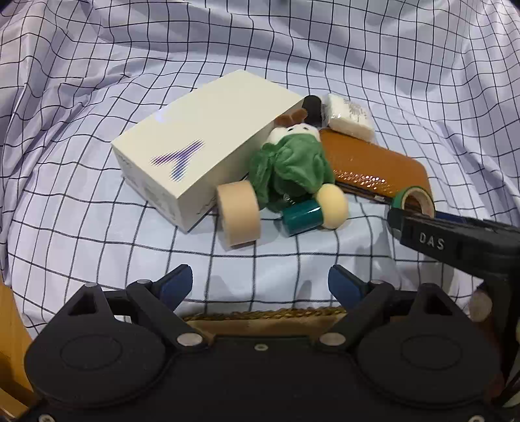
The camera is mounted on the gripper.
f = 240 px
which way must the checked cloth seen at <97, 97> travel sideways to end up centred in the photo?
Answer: Right
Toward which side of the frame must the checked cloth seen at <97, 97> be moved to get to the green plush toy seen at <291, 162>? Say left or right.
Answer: Right
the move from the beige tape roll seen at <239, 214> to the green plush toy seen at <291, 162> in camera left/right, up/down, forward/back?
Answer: Right: 0.037 m, up: 0.039 m, forward: 0.012 m
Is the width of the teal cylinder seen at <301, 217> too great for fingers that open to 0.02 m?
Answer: Yes
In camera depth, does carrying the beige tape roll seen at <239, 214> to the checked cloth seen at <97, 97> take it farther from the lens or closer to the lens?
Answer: Farther
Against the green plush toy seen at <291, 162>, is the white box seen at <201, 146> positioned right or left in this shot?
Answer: Left
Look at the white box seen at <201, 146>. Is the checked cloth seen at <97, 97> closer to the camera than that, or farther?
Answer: Farther
